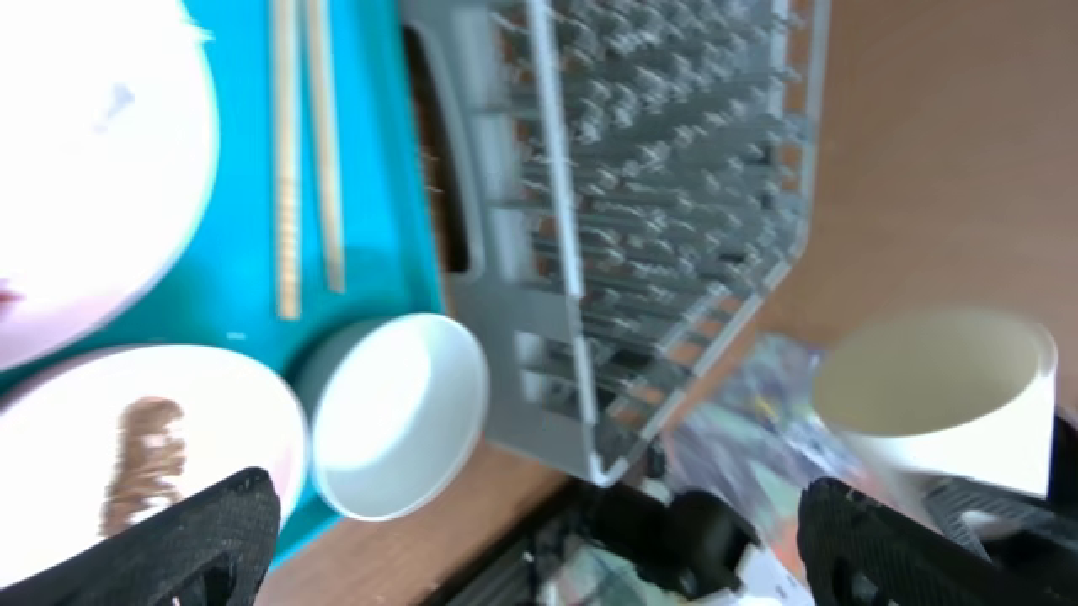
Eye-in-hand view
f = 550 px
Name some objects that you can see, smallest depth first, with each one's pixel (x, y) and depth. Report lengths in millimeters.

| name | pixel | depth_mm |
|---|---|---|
| white plate | [108, 115] | 207 |
| white plate | [59, 441] | 208 |
| wooden chopstick | [285, 22] | 254 |
| blue placemat | [219, 292] | 258 |
| wooden chopstick | [319, 34] | 268 |
| white plate | [400, 404] | 357 |
| metal dish rack | [635, 177] | 505 |
| clear plastic bag | [758, 441] | 1008 |

